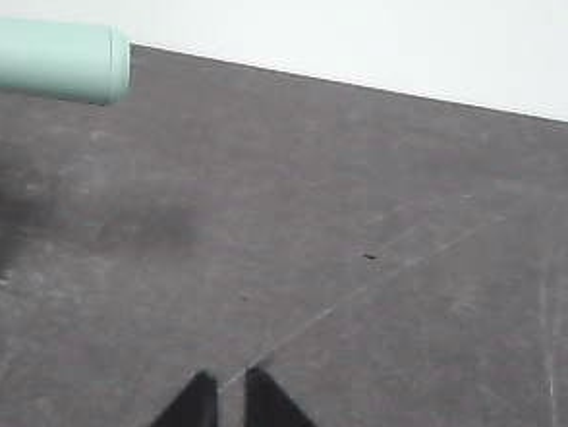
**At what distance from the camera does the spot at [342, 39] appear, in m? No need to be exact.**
about 0.72 m

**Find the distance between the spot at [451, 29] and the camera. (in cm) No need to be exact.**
about 72 cm

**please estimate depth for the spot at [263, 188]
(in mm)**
about 522 mm

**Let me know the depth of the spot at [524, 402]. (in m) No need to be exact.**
about 0.39 m

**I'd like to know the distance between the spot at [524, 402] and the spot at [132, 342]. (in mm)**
about 171 mm

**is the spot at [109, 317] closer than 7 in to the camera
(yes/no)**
no

